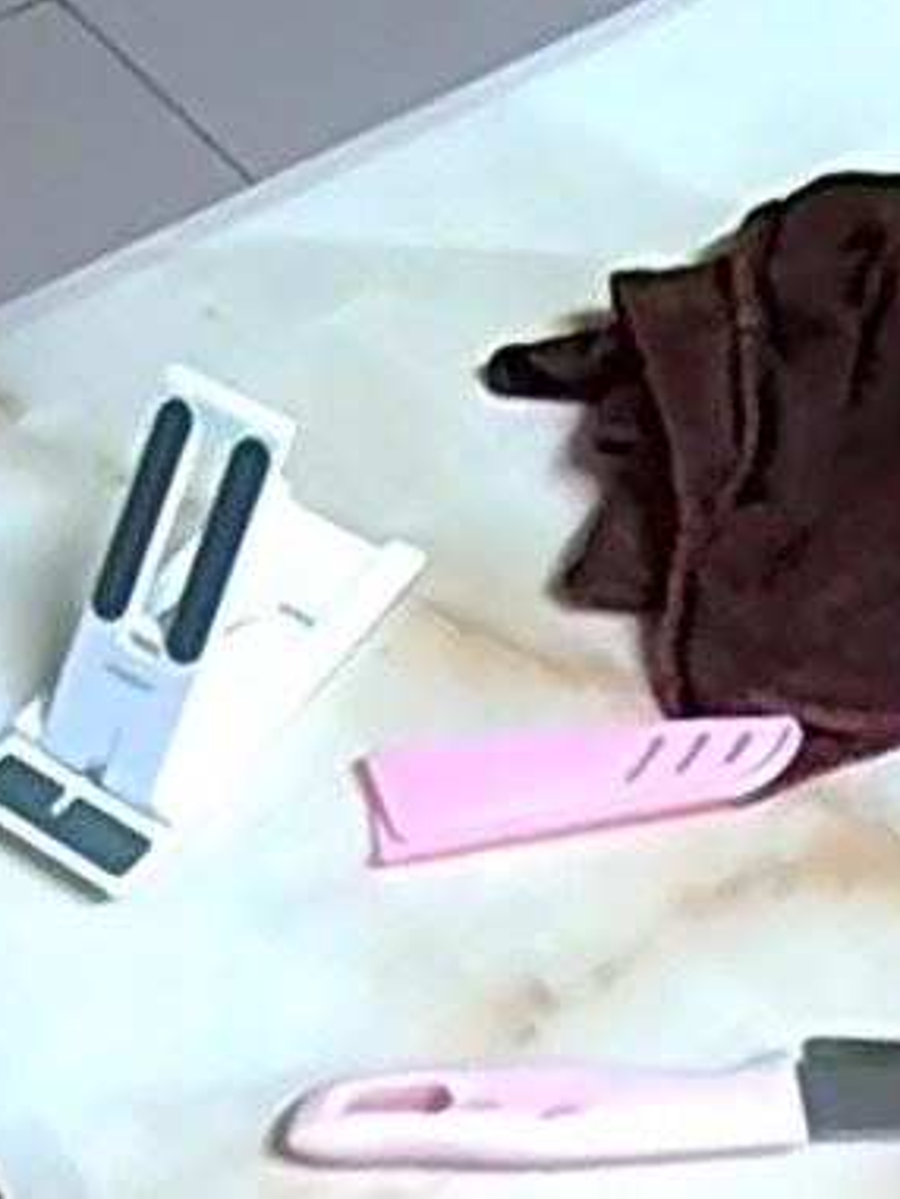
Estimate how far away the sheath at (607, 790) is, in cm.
53.3
